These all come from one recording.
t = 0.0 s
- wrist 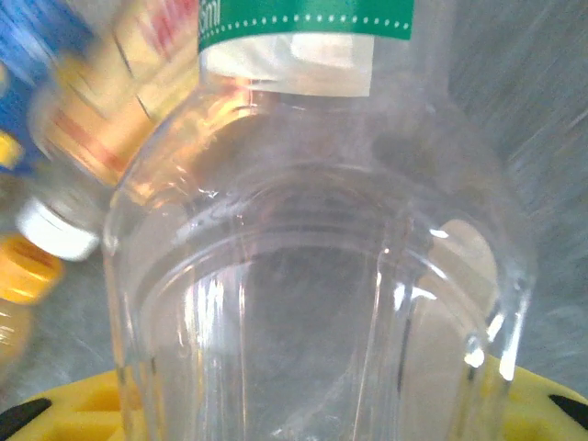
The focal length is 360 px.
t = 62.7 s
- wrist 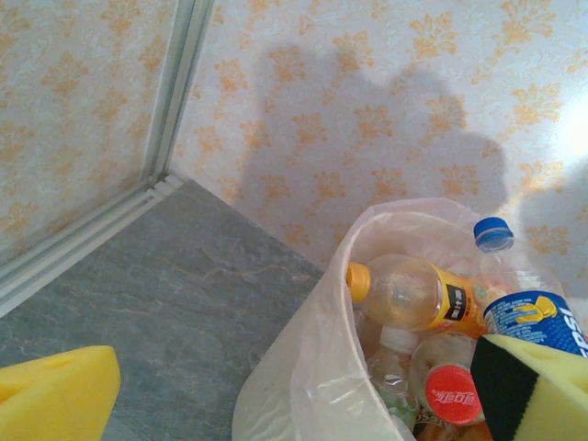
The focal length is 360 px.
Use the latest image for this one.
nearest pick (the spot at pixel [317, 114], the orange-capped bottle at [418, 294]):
The orange-capped bottle at [418, 294].
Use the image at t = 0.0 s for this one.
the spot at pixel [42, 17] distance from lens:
14.4 cm.
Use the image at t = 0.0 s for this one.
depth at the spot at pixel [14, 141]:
15.7 cm.
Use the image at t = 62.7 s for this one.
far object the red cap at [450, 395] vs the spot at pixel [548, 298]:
The spot at pixel [548, 298].
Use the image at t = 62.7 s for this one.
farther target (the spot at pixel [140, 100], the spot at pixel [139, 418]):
The spot at pixel [140, 100].
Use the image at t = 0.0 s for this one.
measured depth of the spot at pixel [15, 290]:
16.0 cm.
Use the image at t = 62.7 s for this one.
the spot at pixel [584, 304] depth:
51.3 cm.
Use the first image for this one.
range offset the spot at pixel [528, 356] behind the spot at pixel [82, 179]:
4.1 cm.
